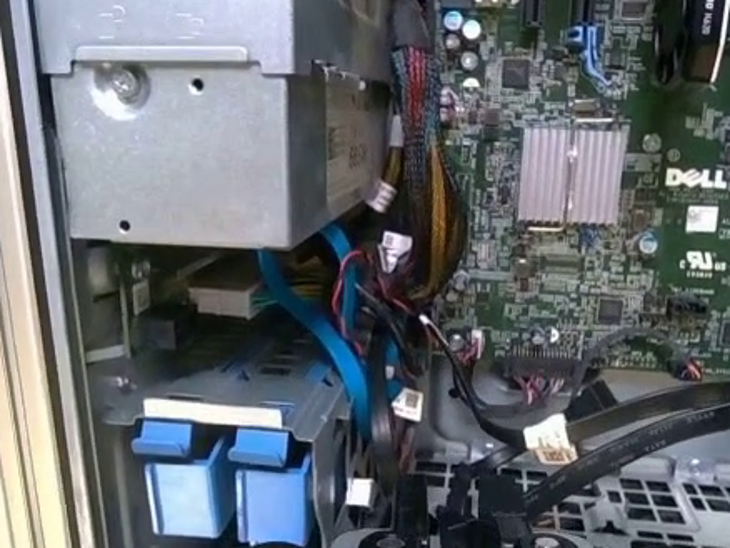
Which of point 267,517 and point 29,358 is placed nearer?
point 267,517

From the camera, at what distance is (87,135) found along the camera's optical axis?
175 mm

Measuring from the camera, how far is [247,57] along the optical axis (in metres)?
0.160

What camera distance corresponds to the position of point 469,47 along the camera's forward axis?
11.24 inches

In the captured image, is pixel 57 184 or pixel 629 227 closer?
pixel 57 184

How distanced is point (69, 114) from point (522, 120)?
7.40 inches

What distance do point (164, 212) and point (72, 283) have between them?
0.038m

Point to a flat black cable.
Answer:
(667, 422)

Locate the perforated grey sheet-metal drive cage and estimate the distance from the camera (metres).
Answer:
[684, 500], 0.307 metres

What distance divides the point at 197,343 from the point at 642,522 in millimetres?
213

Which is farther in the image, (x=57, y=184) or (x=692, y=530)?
(x=692, y=530)

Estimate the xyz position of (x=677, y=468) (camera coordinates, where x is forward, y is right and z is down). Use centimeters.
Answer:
(32.8, 16.2, 10.1)

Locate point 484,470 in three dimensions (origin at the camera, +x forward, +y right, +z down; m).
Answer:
(0.320, 0.059, 0.097)

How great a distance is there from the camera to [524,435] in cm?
20.1

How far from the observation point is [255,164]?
168mm

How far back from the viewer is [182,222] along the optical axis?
17.5 cm

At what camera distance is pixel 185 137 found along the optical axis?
0.170 m

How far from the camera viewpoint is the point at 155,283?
223mm

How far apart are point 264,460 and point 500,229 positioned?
16.3cm
